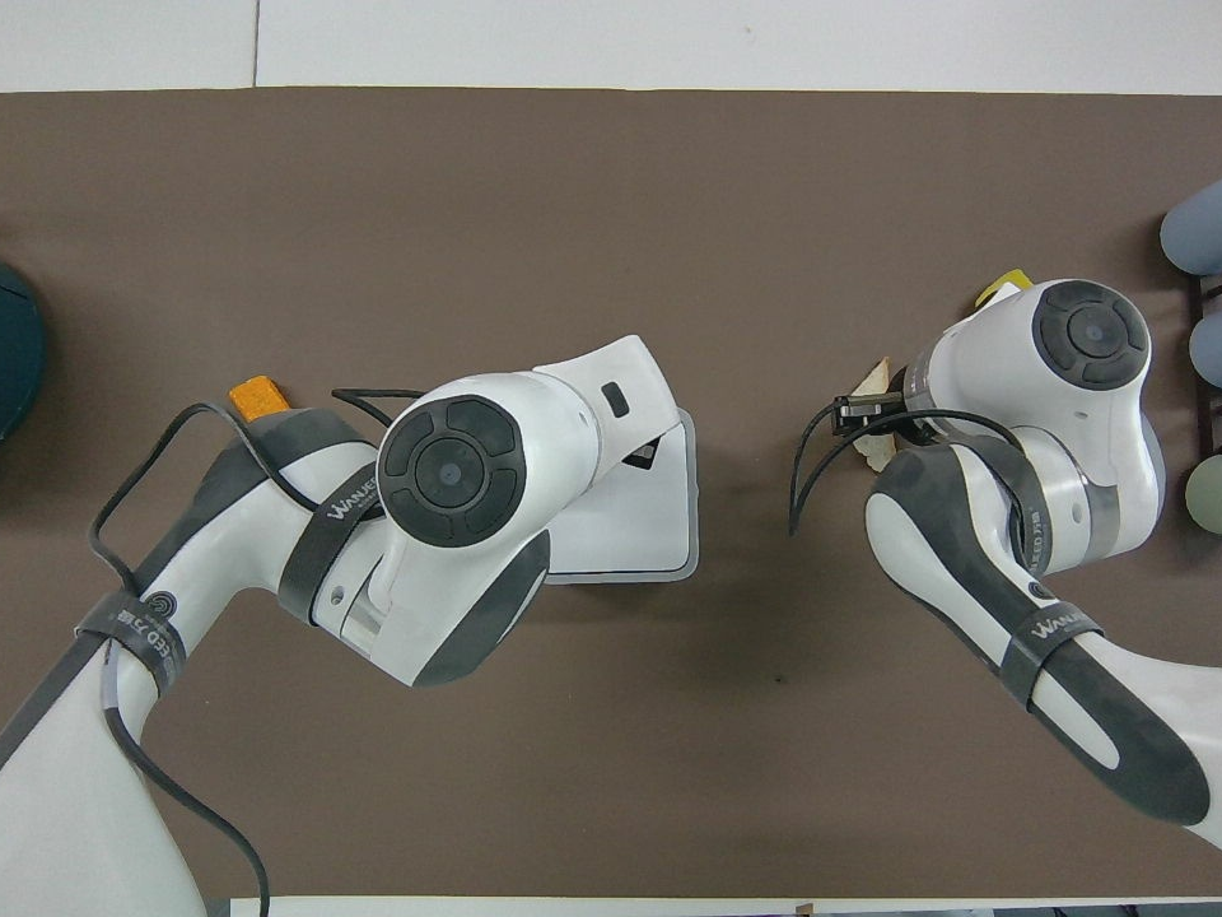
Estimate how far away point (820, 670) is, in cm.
83.9
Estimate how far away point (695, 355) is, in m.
0.871
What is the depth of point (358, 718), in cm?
83.2
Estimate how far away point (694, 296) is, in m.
0.877
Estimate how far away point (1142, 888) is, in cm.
81.4
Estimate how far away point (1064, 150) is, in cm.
88.4
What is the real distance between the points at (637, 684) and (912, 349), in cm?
42.9
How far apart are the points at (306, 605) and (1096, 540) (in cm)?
46.0
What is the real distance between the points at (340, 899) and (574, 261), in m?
0.650
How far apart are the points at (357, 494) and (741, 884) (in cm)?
58.2
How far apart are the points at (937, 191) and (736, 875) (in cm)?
69.7
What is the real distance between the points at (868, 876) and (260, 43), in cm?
102.7
